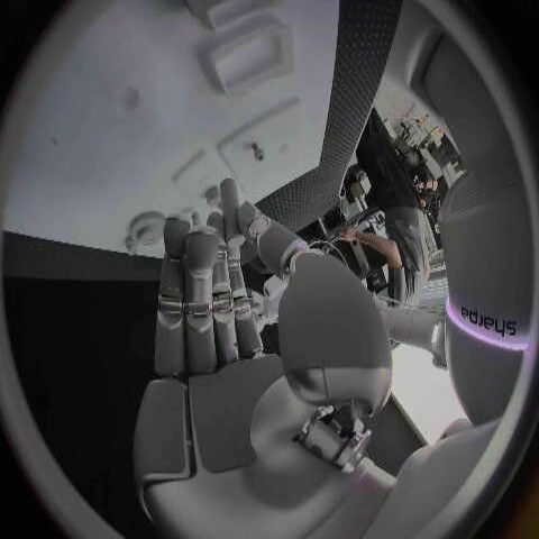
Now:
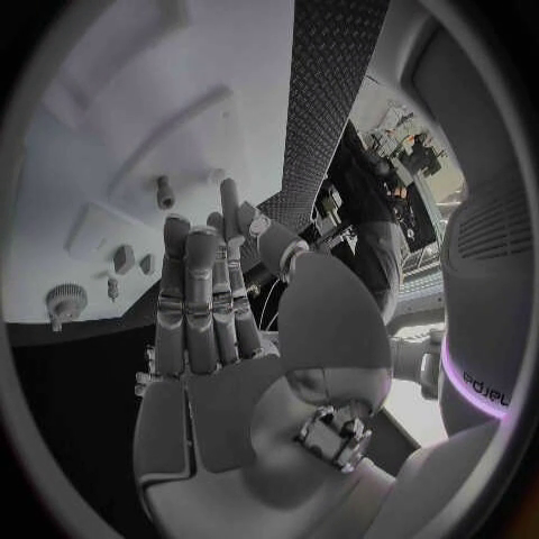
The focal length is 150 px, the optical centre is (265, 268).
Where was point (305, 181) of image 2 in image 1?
[337, 160]
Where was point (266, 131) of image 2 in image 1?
[313, 123]
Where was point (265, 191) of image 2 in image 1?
[307, 164]
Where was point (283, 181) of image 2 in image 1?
[321, 157]
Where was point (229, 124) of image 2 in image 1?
[295, 117]
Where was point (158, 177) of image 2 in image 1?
[251, 142]
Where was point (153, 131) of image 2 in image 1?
[256, 115]
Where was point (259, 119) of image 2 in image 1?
[311, 116]
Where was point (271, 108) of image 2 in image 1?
[317, 109]
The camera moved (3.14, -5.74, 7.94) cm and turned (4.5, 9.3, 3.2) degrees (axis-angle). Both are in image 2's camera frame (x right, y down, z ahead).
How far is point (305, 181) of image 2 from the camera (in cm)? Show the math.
In image 1: (337, 160)
Lens distortion: too large to triangulate
Estimated depth ~ 25.9 cm
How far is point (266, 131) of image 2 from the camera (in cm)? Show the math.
In image 1: (313, 123)
Lens distortion: too large to triangulate
Estimated depth ~ 12.0 cm
